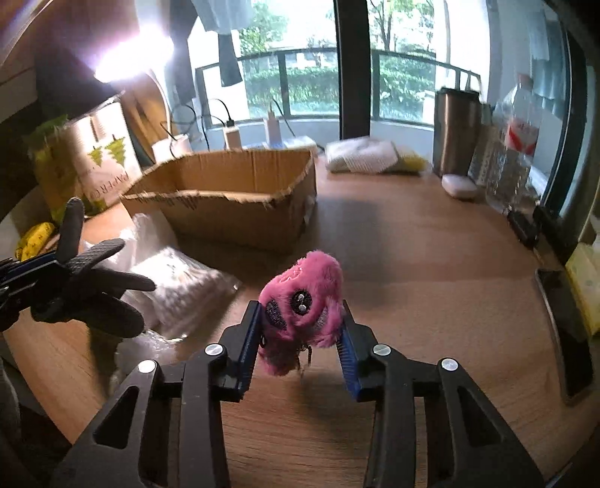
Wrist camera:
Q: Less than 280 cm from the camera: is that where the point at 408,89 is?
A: Yes
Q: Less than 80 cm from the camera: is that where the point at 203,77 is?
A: No
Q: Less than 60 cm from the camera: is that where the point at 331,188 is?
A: Yes
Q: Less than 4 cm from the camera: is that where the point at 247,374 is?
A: No
